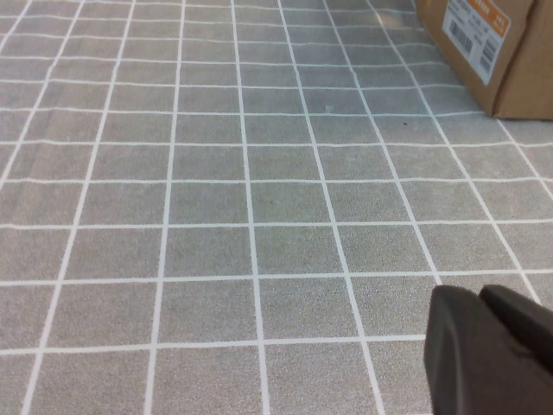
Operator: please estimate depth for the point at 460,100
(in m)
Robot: 0.420 meters.
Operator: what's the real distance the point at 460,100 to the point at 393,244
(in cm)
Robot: About 18.2 centimeters.
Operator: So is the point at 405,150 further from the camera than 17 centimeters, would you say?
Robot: Yes.
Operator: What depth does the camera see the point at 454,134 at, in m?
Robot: It's 0.384 meters away.
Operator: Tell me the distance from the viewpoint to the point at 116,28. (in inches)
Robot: 18.9 inches.
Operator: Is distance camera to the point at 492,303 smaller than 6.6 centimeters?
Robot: No.
